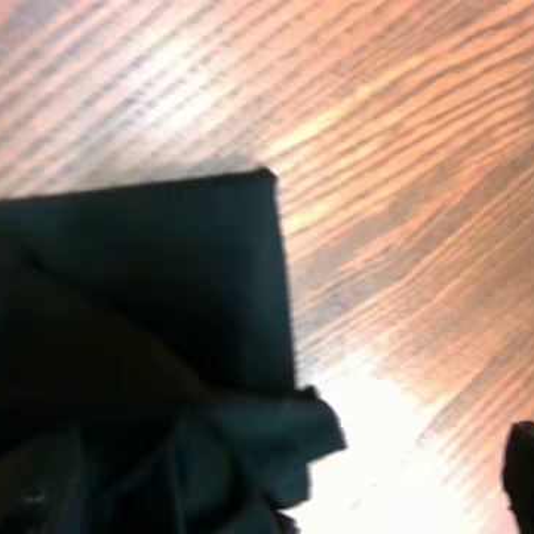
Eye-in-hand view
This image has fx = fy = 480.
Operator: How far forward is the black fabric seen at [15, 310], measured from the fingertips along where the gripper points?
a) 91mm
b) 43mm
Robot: a) 91mm
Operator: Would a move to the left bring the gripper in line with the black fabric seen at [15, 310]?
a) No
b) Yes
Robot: b) Yes
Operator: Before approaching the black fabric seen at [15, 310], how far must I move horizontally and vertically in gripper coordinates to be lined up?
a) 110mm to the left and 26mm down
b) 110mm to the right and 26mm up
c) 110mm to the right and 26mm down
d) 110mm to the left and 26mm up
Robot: a) 110mm to the left and 26mm down
